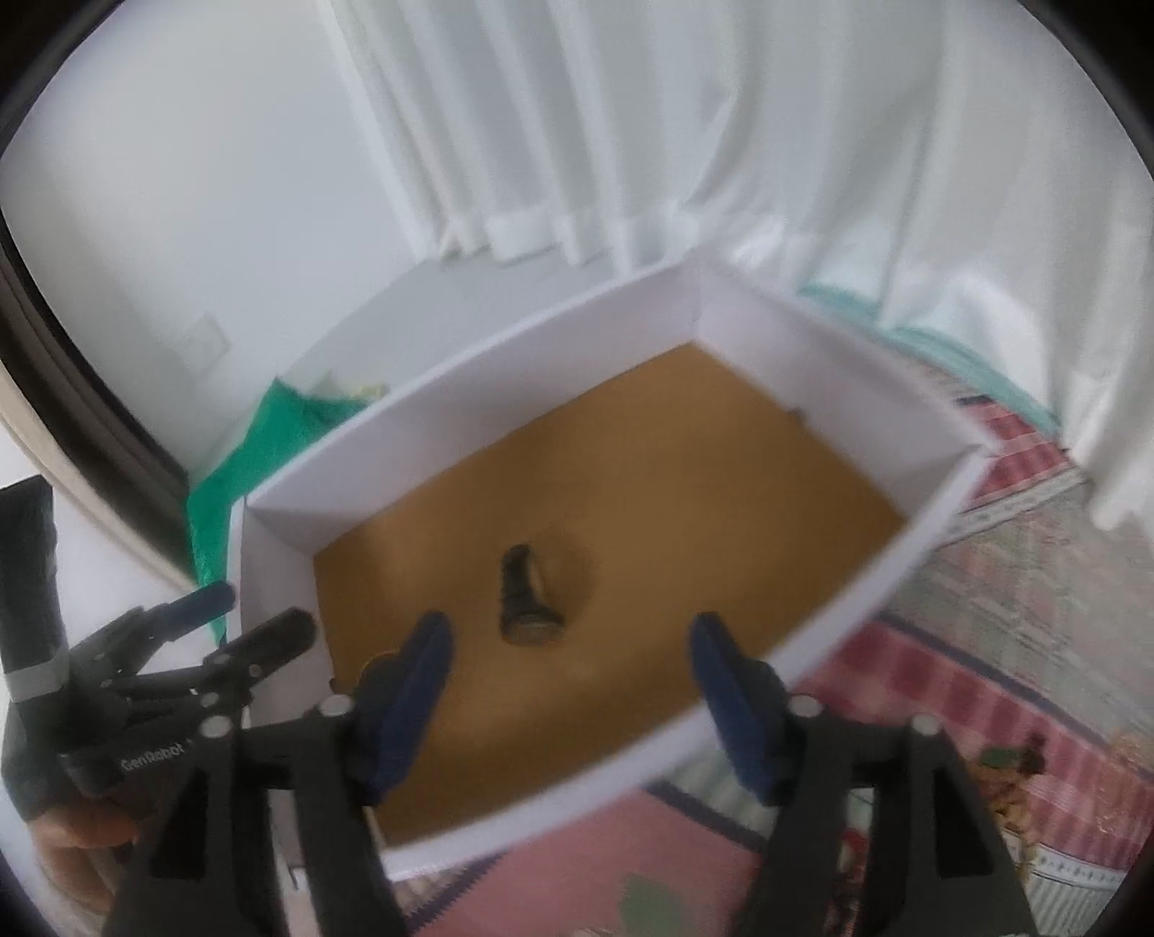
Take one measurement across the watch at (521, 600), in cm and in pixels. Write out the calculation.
True span: about 6.1 cm
Endpoints: (502, 560), (541, 643)
Span in the image = sqrt((541 - 502)^2 + (643 - 560)^2) = 92 px
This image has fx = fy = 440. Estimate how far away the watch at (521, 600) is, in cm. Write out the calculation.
Distance = focal length * true span / span in the image = 440 * 6.1 / 92 = 29.2 cm
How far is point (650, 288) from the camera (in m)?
0.354
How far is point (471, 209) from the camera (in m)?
0.666
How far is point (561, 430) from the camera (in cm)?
38.8
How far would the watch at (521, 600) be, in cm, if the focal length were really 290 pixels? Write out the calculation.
Distance = focal length * true span / span in the image = 290 * 6.1 / 92 = 19.2 cm
